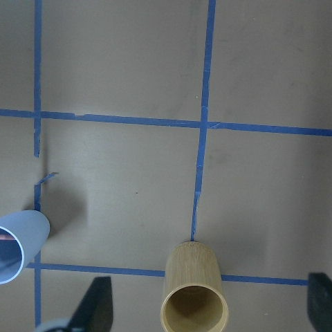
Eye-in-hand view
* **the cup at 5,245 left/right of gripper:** left
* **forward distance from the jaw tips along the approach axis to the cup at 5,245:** 11.9 inches
